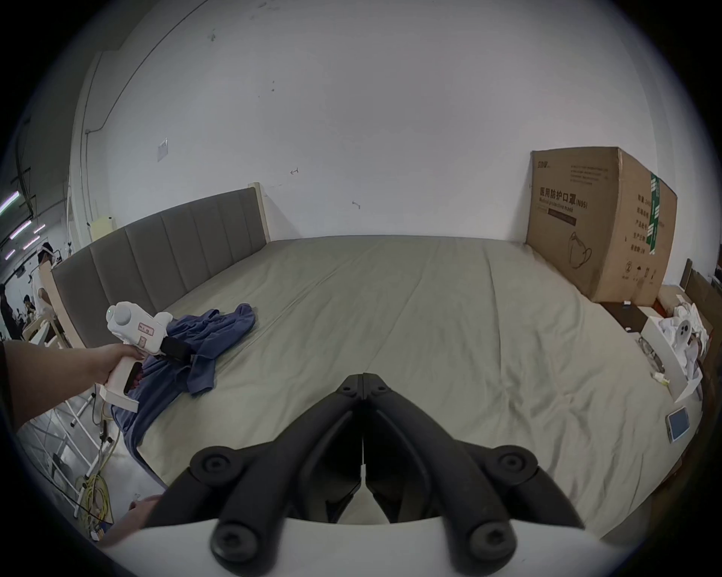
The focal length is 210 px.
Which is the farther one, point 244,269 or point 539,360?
point 244,269

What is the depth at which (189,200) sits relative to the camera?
49.94 inches

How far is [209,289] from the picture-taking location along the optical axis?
69.4 cm

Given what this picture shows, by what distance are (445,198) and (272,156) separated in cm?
96.9

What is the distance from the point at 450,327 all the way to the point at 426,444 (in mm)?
394

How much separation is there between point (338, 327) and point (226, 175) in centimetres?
136.7

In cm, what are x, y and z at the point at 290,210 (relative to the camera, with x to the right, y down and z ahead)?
(-40.7, -45.7, 114.3)

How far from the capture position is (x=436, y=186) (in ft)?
2.999

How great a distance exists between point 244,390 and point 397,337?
0.298m

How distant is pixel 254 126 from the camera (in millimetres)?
922

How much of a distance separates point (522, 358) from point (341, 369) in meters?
0.332

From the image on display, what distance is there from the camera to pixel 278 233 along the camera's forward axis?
123.2 centimetres

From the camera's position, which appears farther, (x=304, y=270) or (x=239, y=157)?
(x=239, y=157)

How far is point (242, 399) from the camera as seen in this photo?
11.36 inches

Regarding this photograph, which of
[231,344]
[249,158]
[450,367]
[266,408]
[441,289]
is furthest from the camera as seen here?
[249,158]

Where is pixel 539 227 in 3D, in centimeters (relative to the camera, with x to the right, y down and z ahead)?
(85.0, -29.0, 75.2)

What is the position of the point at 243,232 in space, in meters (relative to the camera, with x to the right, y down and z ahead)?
(-0.627, -0.304, 1.012)

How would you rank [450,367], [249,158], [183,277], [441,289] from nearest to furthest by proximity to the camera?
1. [450,367]
2. [441,289]
3. [183,277]
4. [249,158]

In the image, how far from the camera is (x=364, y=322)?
452 millimetres

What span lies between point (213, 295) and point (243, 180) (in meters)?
0.872

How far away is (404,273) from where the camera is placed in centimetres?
65.2

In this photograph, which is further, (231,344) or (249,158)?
(249,158)

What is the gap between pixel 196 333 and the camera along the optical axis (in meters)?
0.429
